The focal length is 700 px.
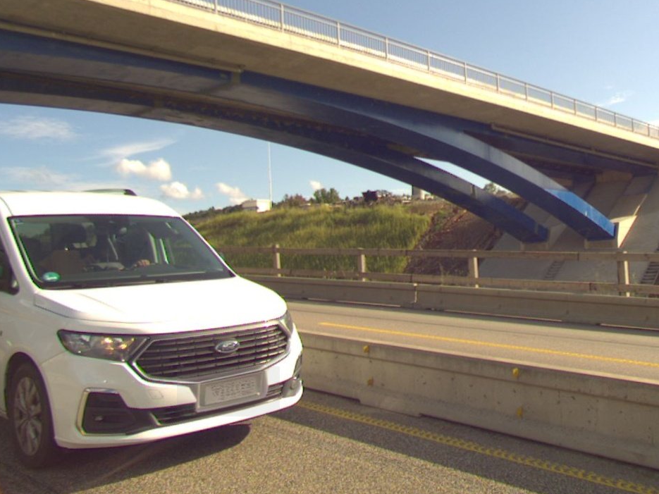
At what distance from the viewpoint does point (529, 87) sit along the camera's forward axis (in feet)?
109

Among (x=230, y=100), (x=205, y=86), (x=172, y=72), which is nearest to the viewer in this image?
(x=172, y=72)

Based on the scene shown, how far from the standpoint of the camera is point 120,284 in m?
5.83

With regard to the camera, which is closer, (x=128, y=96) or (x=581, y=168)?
(x=128, y=96)

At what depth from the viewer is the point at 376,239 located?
62.2 metres

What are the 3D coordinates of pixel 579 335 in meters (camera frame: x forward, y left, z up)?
(10.01, -3.67, -1.28)

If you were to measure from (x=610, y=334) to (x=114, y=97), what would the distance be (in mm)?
21854

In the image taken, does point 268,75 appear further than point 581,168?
No

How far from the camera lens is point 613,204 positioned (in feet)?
161

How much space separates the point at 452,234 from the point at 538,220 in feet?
25.3

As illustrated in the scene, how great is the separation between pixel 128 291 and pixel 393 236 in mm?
55667

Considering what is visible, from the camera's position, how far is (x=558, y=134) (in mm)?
37395

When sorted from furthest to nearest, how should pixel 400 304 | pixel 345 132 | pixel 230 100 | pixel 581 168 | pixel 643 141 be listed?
pixel 581 168 > pixel 643 141 > pixel 345 132 > pixel 230 100 > pixel 400 304

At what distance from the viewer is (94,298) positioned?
17.7 ft

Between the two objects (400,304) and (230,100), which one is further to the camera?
(230,100)

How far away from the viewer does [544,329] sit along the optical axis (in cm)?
1098

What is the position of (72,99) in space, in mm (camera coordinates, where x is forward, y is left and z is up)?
(26301, 9006, 5116)

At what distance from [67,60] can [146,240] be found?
52.6ft

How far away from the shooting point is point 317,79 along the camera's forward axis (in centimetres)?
2595

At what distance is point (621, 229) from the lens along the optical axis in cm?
4408

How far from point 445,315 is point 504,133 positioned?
23586 mm

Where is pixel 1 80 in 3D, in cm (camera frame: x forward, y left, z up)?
(2474, 1068, 538)

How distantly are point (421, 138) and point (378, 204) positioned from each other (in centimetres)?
3964
